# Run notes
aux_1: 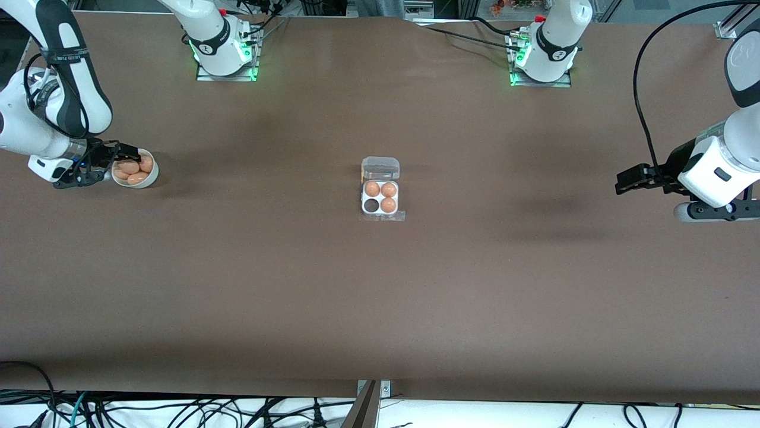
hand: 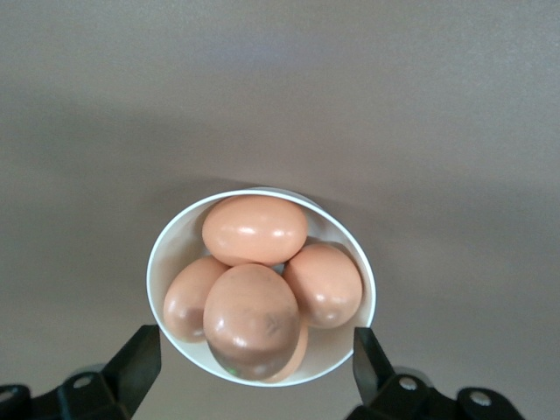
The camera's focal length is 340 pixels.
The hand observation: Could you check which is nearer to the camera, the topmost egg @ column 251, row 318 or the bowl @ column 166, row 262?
The topmost egg
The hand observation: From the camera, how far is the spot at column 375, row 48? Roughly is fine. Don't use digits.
Seven inches
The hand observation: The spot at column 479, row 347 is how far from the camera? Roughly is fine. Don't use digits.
Nine inches
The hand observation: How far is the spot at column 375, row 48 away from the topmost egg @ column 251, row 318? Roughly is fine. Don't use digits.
Six inches
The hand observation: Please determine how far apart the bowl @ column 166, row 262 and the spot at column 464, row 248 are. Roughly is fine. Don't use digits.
Seven inches
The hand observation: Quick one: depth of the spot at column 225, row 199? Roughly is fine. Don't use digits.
Seven inches
